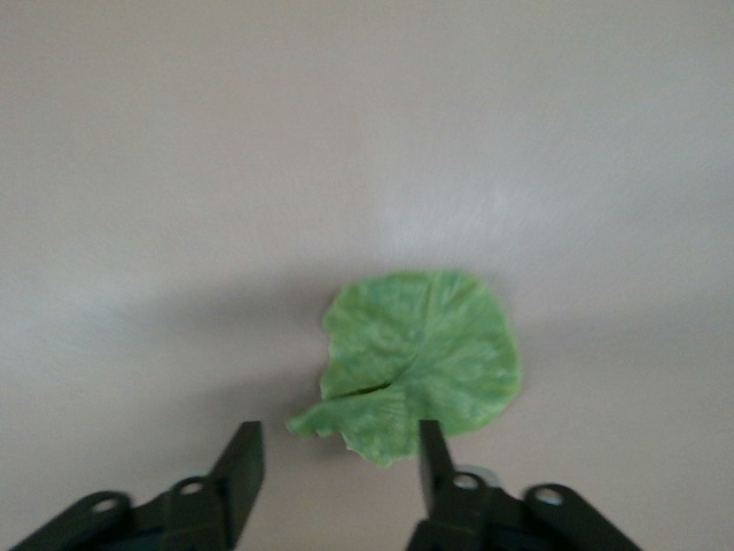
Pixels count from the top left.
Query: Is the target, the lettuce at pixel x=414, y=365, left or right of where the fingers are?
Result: Right
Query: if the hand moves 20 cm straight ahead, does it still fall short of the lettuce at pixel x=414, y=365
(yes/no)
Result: No
